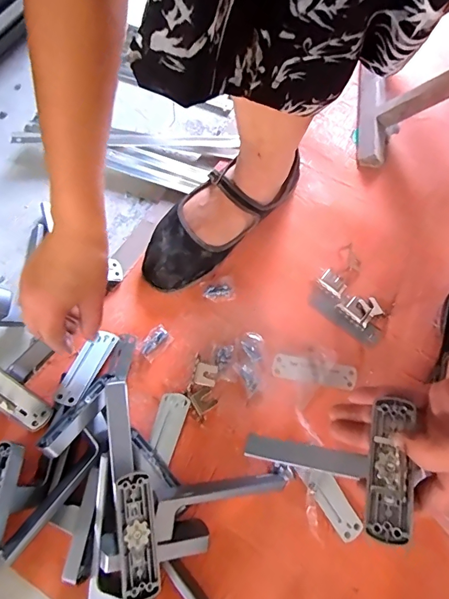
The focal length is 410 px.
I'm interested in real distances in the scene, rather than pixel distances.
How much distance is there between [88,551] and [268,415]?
21.8 centimetres

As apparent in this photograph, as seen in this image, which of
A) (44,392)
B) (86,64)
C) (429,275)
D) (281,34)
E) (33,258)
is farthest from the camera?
(429,275)

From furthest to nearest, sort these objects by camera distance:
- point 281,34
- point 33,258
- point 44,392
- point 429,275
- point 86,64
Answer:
point 429,275 → point 44,392 → point 33,258 → point 86,64 → point 281,34

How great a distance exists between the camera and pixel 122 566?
0.344m

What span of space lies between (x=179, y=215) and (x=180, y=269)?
0.072 meters

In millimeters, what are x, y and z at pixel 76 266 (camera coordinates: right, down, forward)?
(-131, -29, 361)

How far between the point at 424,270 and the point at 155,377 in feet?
1.211

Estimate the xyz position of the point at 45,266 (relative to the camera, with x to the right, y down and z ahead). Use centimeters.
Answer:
(-16.0, -2.9, 36.3)

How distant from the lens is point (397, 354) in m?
0.486

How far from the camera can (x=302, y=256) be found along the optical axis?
52.7cm

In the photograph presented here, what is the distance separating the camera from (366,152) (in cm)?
58.6

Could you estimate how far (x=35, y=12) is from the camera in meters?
0.285

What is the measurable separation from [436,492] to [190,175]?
48.8cm

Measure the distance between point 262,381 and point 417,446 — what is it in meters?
0.213

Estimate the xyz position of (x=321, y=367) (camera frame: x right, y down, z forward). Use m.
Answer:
(0.112, 0.079, 0.469)

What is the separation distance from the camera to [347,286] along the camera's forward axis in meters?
0.514

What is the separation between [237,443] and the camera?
1.461 feet

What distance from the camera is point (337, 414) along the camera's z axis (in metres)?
0.338

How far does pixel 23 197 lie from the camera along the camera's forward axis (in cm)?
57.2

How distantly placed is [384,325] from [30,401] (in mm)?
415

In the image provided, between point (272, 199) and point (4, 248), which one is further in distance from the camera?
point (4, 248)

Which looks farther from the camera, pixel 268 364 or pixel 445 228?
pixel 445 228
